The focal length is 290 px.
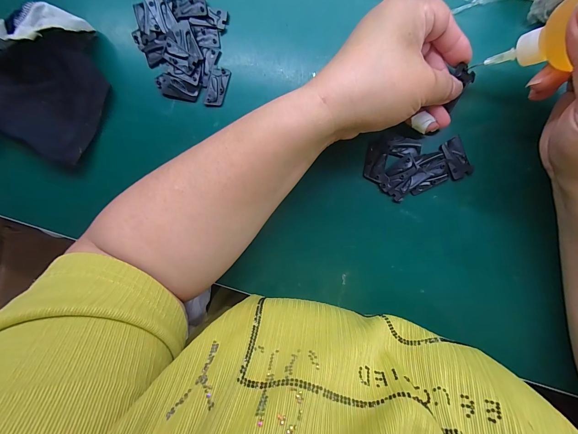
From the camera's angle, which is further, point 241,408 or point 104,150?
point 104,150

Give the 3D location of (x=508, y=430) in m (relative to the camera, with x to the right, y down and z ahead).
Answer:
(0.116, 0.112, 0.151)

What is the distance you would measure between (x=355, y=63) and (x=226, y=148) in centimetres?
9.7

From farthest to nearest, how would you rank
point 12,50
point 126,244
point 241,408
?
point 12,50 → point 126,244 → point 241,408

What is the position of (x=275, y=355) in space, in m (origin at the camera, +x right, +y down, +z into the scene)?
(-0.008, 0.084, 0.174)

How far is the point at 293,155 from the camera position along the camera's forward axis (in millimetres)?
197

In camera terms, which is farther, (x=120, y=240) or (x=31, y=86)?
(x=31, y=86)

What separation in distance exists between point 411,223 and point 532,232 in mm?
93

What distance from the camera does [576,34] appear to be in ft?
0.504

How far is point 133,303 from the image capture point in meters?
0.177

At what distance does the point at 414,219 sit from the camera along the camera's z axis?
0.256 meters

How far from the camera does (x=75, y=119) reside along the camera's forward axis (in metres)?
0.266

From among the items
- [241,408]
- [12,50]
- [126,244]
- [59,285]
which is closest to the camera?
[241,408]

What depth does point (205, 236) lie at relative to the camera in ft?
0.678

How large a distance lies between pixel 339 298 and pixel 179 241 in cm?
15.4

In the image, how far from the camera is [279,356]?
17.4 centimetres

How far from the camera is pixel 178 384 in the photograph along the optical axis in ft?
0.470

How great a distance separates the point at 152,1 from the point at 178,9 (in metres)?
0.020

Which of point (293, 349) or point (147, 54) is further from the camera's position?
point (147, 54)

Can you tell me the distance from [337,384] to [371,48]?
19.9 cm

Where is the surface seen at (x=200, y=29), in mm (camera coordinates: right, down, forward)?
(-79, -166, 256)

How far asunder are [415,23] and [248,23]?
0.147m

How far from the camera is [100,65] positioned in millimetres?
267
